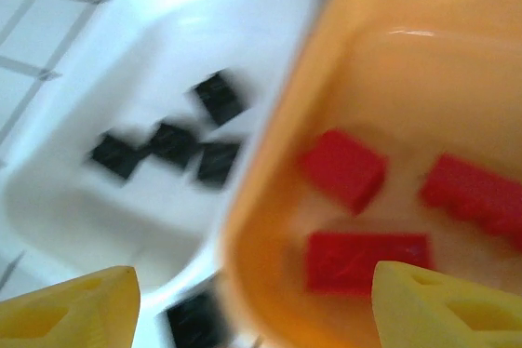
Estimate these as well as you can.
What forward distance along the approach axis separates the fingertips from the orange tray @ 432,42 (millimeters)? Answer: ~198mm
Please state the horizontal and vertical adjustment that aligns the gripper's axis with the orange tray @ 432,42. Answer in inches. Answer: 5.1in to the right, then 0.9in up
